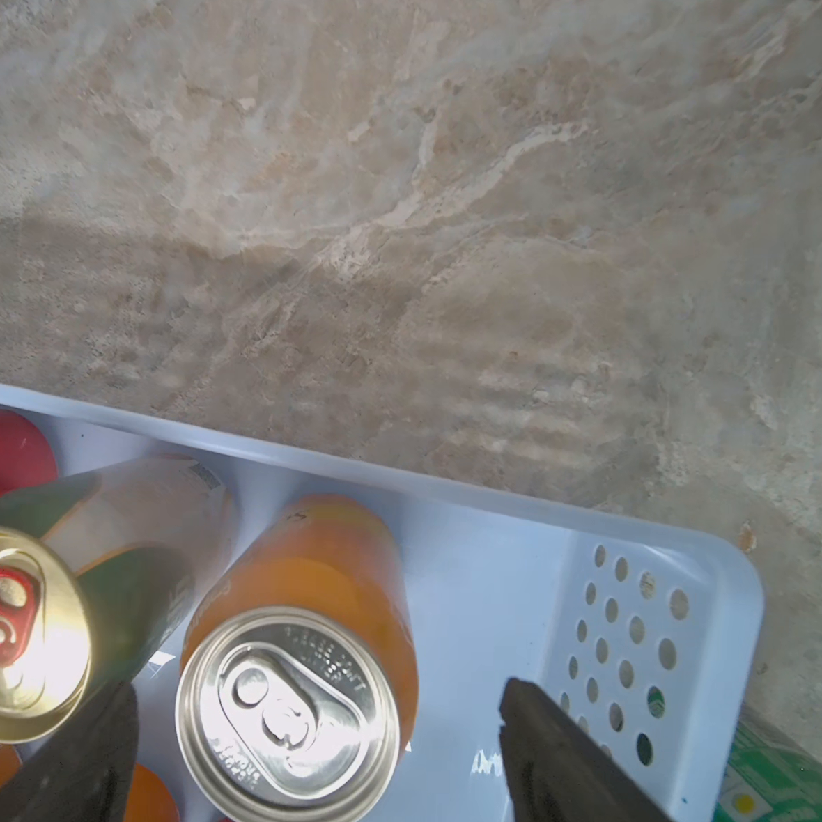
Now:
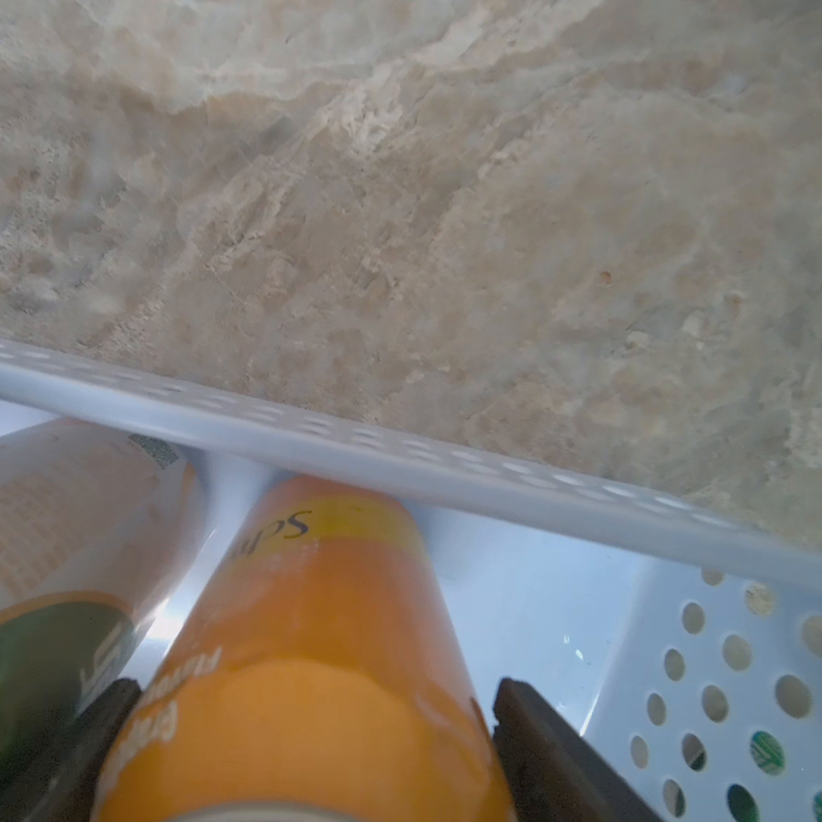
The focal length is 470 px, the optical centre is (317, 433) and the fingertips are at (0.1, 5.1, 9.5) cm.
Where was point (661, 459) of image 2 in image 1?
[568, 481]
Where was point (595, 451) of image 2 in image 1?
[520, 476]
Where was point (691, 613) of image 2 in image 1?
[589, 590]
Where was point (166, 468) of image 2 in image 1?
[212, 489]
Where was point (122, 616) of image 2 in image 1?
[190, 571]
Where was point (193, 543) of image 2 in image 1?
[230, 541]
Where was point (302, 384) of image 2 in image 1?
[307, 433]
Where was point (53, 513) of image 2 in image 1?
[153, 502]
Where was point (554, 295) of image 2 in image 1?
[479, 367]
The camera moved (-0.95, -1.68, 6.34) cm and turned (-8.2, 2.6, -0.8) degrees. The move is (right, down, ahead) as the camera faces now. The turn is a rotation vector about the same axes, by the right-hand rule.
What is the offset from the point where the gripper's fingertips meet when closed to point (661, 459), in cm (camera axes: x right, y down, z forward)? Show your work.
Same point in image 1: (568, 481)
Lens distortion: small
With the camera's turn undone = (568, 481) rotated by (8.2, -2.6, 0.8) degrees = (540, 416)
Disparity in x = 540 - 661 = -121 px
Pixels from centre = 540 - 317 = 223 px
Depth = (focal length * move right - pixels from centre * move ahead) / disparity = (470 * (-0.95) - 223 * 6.34) / (-121) = (-446.5 - 1413.82) / (-121) = -1860.32 / (-121) = 15.4 cm
Right of the camera = (x - centre x) * depth / focal length = (661 - 317) * 15.4 / 470 = 11.3 cm
Down from the camera = (y - centre y) * depth / focal length = (459 - 433) * 15.4 / 470 = 0.9 cm
From the fingertips = (right, down, depth) - fingertips = (11.3, 0.9, 15.4) - (0.1, 5.1, 9.5) = (11.2, -4.2, 5.9) cm
If I closed now, would that point be between the fingertips? no
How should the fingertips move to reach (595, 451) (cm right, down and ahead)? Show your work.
Same point in image 1: (520, 476)
Lens distortion: small
With the camera's turn undone = (520, 476) rotated by (8.2, -2.6, 0.8) degrees = (494, 411)
Disparity in x = 494 - 595 = -101 px
Pixels from centre = 494 - 317 = 177 px
Depth = (focal length * move right - pixels from centre * move ahead) / disparity = (470 * (-0.95) - 177 * 6.34) / (-101) = (-446.5 - 1122.18) / (-101) = -1568.68 / (-101) = 15.5 cm
Right of the camera = (x - centre x) * depth / focal length = (595 - 317) * 15.5 / 470 = 9.2 cm
Down from the camera = (y - centre y) * depth / focal length = (451 - 433) * 15.5 / 470 = 0.6 cm
From the fingertips = (right, down, depth) - fingertips = (9.2, 0.6, 15.5) - (0.1, 5.1, 9.5) = (9.1, -4.5, 6.0) cm
If I closed now, would that point be between the fingertips? no
